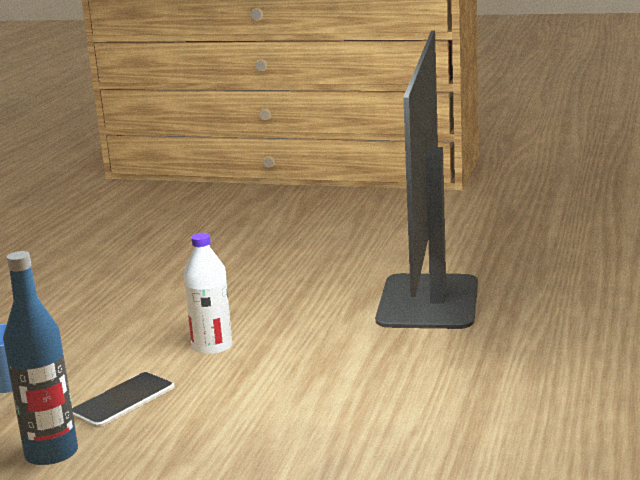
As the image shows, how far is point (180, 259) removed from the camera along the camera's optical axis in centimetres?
226.1

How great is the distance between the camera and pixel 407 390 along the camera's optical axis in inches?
66.65

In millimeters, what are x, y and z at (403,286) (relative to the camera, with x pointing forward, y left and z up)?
(2038, -153, -85)

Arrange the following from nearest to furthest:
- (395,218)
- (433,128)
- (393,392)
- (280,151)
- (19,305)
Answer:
(19,305) < (393,392) < (433,128) < (395,218) < (280,151)

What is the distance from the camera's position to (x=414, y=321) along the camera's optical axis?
189.6 centimetres

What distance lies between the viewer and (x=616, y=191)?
248.5 cm

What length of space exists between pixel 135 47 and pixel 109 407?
3.948ft

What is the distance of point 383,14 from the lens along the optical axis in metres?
2.451

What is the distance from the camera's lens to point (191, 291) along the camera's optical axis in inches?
71.61

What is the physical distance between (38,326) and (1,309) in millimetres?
620

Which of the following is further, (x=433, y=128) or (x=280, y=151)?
(x=280, y=151)

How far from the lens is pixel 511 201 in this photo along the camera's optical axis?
246.6 centimetres

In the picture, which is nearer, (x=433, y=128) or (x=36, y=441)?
(x=36, y=441)

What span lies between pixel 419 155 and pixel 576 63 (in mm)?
2112

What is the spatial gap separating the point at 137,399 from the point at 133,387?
0.136 ft

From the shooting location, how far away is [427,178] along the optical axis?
1.879 meters

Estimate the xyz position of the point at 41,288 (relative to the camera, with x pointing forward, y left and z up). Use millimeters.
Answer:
(2162, 541, -94)
